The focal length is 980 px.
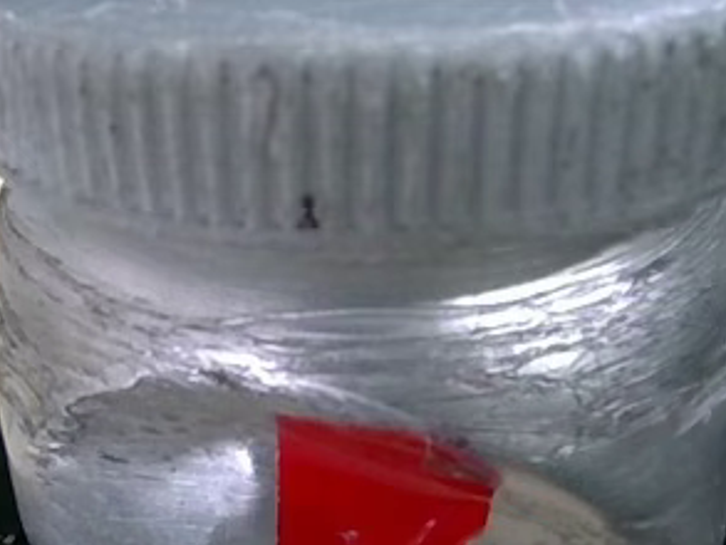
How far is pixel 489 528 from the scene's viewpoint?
5.7 cm

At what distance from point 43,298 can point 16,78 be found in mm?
13

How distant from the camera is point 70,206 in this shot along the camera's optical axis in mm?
54

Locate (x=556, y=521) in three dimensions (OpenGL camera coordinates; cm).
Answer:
(1.1, -1.5, -5.8)

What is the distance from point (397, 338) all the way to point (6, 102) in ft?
0.085

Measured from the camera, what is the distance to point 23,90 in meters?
0.053

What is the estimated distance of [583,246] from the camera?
0.055 m

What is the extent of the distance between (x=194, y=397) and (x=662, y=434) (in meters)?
0.028

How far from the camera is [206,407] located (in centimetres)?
5.5

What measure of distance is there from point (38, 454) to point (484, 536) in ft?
0.093

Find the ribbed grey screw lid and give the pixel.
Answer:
(380,45)

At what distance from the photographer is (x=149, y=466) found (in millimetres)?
57

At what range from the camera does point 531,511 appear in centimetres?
5.7

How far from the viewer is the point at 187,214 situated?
5.2 centimetres

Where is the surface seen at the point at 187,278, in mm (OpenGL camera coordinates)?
(-10, 0, -54)
